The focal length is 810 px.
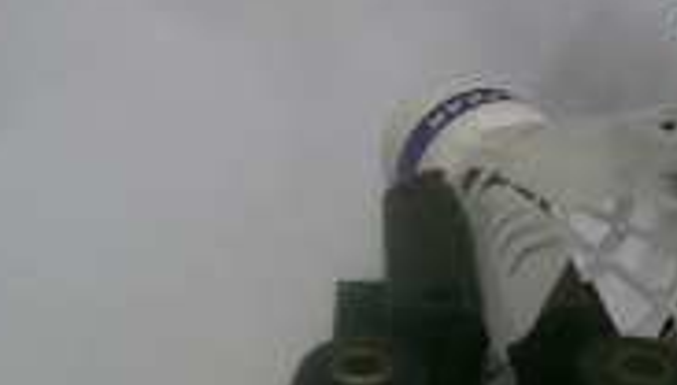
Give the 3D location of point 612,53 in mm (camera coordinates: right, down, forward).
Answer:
(165, -84, 475)

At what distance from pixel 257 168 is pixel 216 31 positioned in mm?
66

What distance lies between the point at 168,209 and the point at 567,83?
9.61 inches

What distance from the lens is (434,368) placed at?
0.081m

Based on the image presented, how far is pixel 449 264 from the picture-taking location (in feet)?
0.298

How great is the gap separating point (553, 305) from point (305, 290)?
0.836 ft

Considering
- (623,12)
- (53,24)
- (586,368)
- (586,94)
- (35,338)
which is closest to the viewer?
(586,368)

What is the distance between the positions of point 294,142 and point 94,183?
0.089 metres

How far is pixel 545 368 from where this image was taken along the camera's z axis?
3.02 inches

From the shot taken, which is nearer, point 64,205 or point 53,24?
point 64,205

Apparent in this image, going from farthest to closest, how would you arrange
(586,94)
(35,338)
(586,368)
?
1. (586,94)
2. (35,338)
3. (586,368)

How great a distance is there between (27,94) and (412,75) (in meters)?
0.181

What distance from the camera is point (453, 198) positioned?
12.0 cm

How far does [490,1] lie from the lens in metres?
0.445

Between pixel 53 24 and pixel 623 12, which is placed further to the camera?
pixel 623 12

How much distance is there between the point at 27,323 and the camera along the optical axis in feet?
0.934

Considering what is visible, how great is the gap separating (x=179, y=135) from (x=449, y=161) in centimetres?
21.6

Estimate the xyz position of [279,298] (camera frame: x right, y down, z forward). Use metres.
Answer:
(-0.024, 0.043, 0.328)

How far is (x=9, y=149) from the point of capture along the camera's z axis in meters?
0.304

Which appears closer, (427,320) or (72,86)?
(427,320)

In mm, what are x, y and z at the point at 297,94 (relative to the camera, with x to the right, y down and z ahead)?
(-18, -45, 368)

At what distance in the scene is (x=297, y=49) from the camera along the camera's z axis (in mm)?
377

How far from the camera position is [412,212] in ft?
0.359
